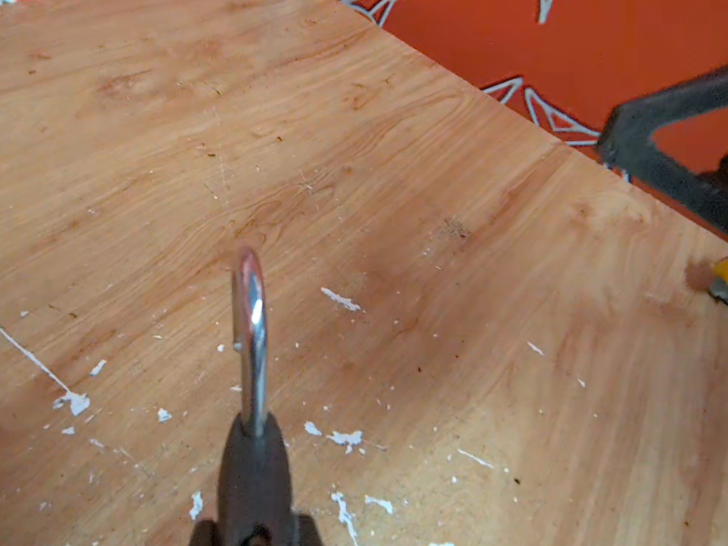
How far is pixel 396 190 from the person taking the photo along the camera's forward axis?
0.44m

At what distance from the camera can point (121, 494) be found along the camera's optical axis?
213 millimetres

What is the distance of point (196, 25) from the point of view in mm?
493

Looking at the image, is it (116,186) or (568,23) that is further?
(568,23)

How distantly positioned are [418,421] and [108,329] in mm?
185

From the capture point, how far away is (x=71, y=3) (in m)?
0.43

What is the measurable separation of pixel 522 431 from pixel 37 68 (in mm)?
439

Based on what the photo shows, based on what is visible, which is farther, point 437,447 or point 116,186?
point 116,186

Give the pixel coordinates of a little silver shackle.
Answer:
(249,326)

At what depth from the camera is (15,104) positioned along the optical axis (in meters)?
0.33

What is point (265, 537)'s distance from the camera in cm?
7.9

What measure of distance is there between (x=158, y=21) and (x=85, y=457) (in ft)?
1.39

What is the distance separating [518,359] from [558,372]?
2.8 cm

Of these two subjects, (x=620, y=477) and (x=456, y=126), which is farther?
(x=456, y=126)

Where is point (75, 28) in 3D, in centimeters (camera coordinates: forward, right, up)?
(41.2, -26.9, 21.6)

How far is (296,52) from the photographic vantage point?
1.724 ft

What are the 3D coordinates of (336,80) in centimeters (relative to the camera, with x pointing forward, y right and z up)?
(51.8, -3.2, 18.7)

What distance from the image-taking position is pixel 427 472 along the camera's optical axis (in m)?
0.29
